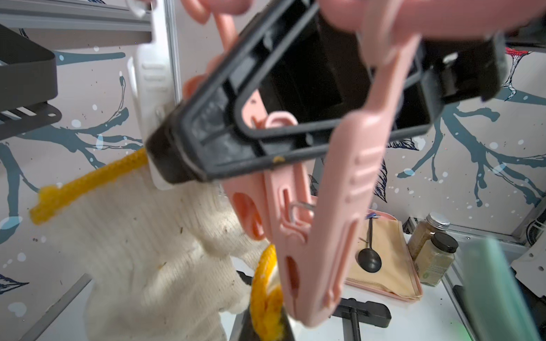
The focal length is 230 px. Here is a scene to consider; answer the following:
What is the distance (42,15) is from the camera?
0.976 ft

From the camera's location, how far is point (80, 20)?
1.145 ft

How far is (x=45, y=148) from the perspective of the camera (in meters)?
0.382

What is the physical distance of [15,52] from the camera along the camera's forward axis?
0.714ft

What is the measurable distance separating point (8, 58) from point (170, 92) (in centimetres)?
27.3

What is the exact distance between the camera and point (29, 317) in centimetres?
36.3

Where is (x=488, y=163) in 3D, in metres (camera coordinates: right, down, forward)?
(0.539, -0.015, 0.617)

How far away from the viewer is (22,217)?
35.6 cm

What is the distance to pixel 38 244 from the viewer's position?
0.380m

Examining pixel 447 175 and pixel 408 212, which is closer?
pixel 447 175

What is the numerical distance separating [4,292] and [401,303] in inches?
27.01

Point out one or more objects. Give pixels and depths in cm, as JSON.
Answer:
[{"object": "pink clothespin", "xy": [276, 204], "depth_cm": 7.0}]

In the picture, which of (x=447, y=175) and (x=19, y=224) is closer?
(x=19, y=224)

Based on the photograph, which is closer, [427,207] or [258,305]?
[258,305]

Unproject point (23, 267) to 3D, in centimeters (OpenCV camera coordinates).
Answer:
(-41.1, 15.0, 35.9)

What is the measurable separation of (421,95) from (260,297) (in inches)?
3.25

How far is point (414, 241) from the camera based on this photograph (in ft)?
1.830
